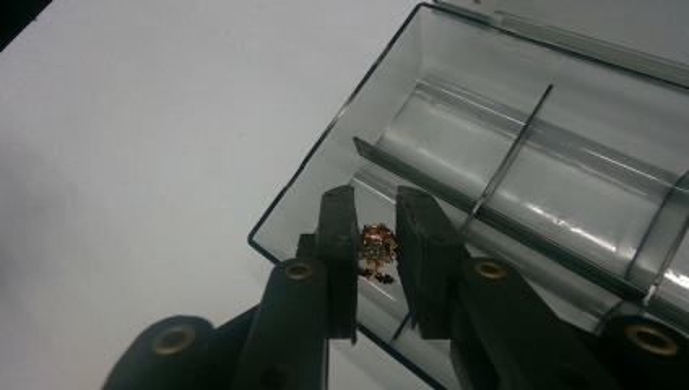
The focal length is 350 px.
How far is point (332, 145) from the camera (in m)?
0.143
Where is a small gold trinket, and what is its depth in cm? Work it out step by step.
Position in the image: (376, 247)
Edges: (376, 278), (379, 223)
Apparent span = sqrt((379 - 376)**2 + (278 - 223)**2) = 55 px
Actual span ~ 1.5 cm
Distance from the camera = focal length * actual span / apparent span = 350 * 1.5 / 55 = 9.5 cm
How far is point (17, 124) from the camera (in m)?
0.261
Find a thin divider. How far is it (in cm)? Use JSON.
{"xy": [520, 138], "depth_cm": 14.5}
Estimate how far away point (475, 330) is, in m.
0.061
